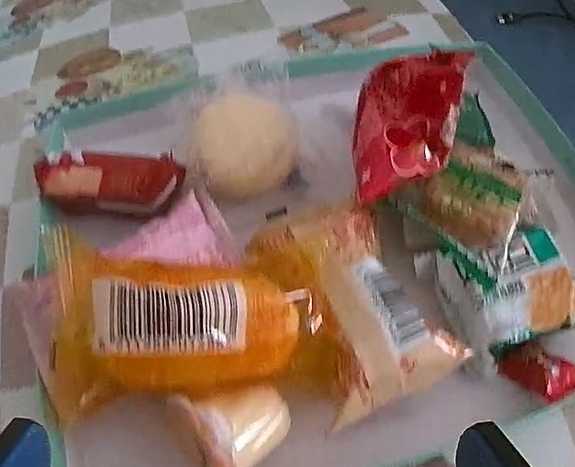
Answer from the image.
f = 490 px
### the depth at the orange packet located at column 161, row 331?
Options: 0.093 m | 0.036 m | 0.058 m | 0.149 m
0.149 m

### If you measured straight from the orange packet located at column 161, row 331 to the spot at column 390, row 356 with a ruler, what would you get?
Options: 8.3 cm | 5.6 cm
8.3 cm

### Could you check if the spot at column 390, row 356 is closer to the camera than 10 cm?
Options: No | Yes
No

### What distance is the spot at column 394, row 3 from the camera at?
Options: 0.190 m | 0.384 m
0.384 m

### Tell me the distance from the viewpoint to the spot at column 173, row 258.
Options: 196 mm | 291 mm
196 mm

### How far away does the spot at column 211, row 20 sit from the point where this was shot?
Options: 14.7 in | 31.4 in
14.7 in

